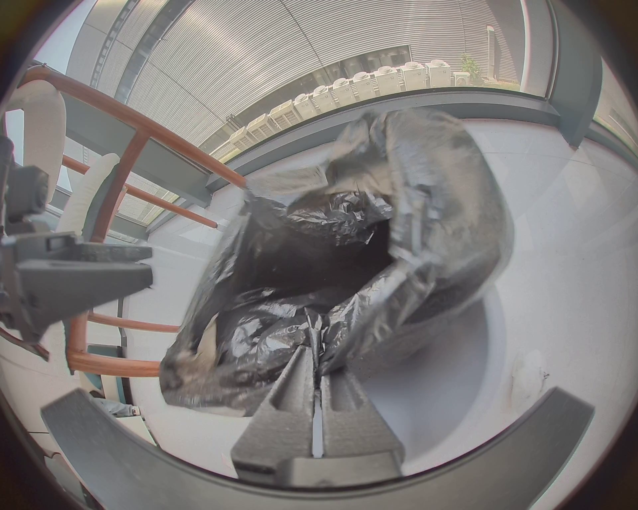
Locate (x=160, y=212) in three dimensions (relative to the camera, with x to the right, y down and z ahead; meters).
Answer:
(-1.372, -0.381, 1.158)

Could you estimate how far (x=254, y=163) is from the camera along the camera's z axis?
582 mm

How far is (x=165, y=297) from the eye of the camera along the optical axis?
78.0 cm

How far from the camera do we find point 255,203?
0.482 ft

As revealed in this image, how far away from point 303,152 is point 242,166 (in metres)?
0.252

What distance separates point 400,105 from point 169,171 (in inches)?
34.95

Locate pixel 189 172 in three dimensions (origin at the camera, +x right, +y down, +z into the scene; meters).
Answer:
(-0.602, -0.392, 0.649)

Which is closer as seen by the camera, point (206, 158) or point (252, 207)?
point (252, 207)

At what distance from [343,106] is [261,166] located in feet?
1.178

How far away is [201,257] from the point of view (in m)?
0.658

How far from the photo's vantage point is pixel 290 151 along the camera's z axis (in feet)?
1.735

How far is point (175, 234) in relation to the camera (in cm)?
89.0

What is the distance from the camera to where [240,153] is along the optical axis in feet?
2.058

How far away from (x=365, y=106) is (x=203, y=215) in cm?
82.3

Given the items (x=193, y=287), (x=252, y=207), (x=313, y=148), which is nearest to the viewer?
(x=252, y=207)

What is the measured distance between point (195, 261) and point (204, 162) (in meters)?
0.546

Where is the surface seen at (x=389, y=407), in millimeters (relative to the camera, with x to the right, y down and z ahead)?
(137, 291, 250)

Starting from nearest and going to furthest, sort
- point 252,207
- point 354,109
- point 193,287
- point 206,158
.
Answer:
point 252,207, point 206,158, point 354,109, point 193,287

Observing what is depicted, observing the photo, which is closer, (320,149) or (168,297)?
(320,149)

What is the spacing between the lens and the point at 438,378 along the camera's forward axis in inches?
9.20

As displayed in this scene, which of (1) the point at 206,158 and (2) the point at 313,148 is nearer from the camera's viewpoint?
(1) the point at 206,158

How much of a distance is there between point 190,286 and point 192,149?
0.614m

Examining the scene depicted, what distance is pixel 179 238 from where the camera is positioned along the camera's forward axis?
840mm
